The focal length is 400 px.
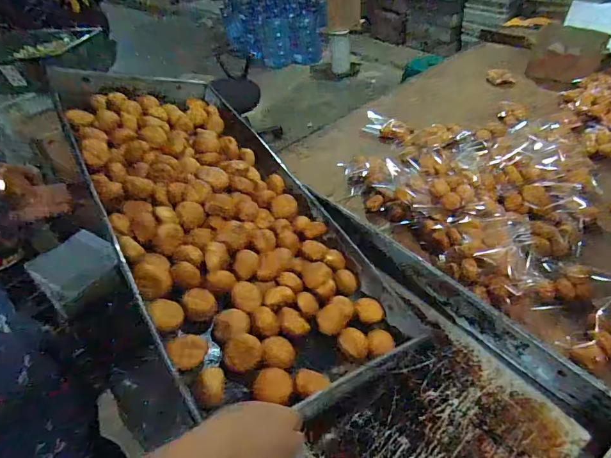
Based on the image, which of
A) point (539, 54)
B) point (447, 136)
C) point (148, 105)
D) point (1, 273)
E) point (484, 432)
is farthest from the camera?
point (539, 54)

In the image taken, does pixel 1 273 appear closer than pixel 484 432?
No

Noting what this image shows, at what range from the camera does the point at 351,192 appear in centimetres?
113.9

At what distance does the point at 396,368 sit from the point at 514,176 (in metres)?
0.660

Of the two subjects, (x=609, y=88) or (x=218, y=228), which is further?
(x=609, y=88)

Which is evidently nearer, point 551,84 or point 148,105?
point 148,105

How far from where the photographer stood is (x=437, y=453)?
538mm

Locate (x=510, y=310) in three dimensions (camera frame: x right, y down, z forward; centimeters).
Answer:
(40.4, 16.0, 76.7)

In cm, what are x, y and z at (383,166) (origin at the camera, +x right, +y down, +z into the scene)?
(22.6, -18.0, 114.7)

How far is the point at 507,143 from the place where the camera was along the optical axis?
1.203 metres

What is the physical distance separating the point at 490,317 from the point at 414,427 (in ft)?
0.683

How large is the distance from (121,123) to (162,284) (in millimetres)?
436

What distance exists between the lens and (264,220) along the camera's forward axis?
0.765 metres

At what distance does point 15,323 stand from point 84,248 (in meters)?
0.203

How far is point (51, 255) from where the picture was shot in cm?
72.7

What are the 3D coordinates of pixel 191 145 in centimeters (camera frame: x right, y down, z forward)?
(-23.3, -17.2, 84.1)

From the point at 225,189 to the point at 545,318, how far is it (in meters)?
0.694

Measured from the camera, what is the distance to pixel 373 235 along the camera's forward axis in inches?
29.59

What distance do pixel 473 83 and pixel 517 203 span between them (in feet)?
2.975

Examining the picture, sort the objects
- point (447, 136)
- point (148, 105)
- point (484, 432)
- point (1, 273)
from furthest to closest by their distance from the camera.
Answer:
point (447, 136) > point (148, 105) > point (1, 273) > point (484, 432)

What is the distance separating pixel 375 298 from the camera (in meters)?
0.684

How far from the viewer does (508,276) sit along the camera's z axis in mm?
738

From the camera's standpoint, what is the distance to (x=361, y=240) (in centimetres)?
75.9
